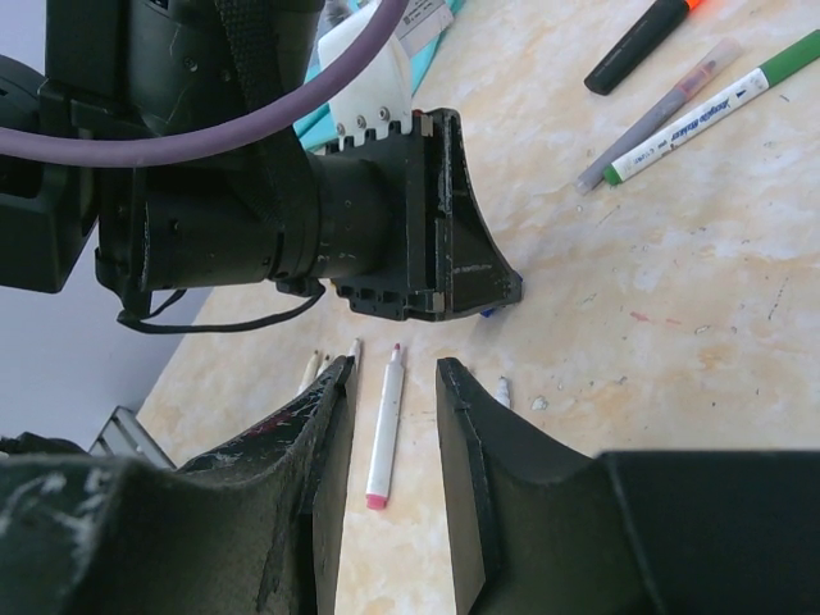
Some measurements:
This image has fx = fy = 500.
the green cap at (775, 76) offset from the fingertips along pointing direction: 186 mm
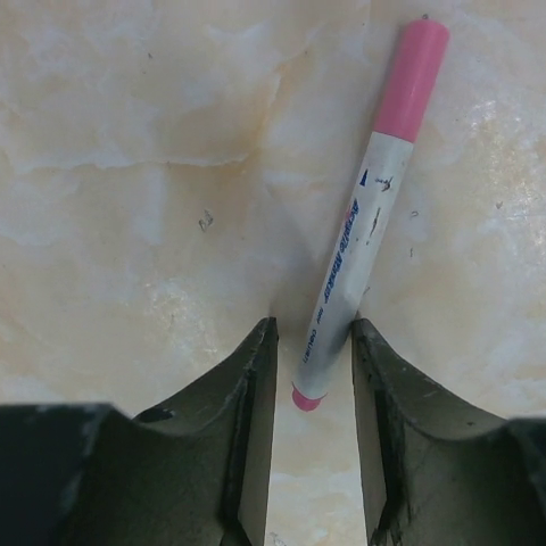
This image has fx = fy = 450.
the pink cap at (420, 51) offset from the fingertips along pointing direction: 42 mm
